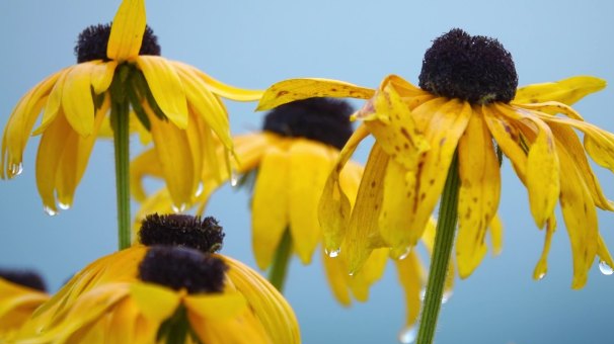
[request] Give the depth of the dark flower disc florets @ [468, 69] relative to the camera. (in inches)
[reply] 13.4 inches.
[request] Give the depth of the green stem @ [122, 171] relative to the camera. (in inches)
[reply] 14.0 inches.
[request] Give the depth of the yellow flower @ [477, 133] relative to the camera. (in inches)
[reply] 12.6 inches.
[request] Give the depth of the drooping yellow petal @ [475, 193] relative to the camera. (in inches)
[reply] 12.0 inches.
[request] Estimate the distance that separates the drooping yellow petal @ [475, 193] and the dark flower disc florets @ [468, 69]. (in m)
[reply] 0.043 meters.
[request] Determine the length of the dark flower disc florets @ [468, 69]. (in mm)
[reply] 18 millimeters.
